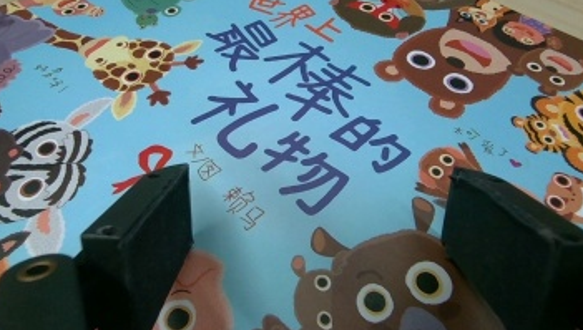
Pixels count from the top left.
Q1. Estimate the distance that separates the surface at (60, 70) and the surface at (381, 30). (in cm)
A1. 13.6

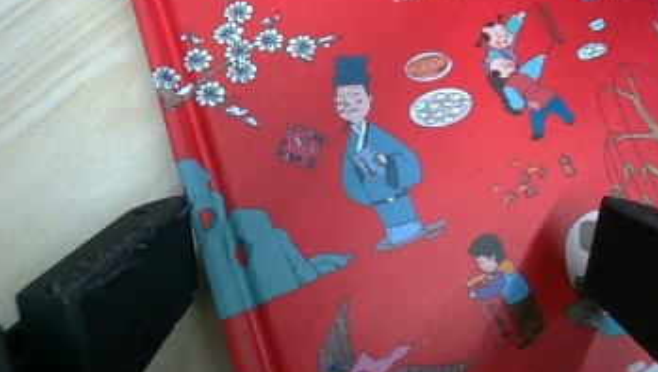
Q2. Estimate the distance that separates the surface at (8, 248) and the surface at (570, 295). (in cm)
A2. 12.8

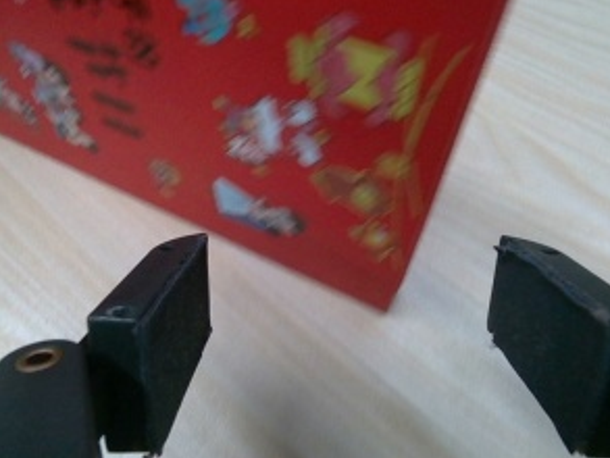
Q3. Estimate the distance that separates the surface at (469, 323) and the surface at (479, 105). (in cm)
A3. 10.4

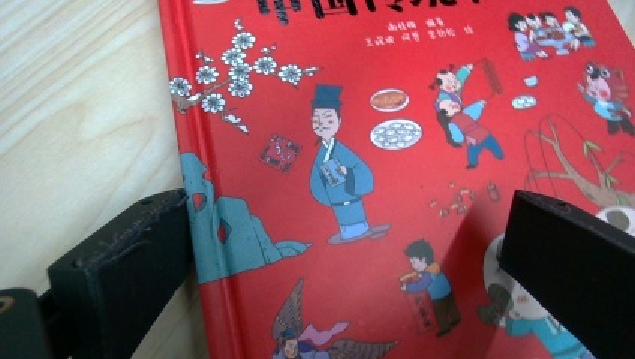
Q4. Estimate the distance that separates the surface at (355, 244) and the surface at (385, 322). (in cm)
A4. 2.1

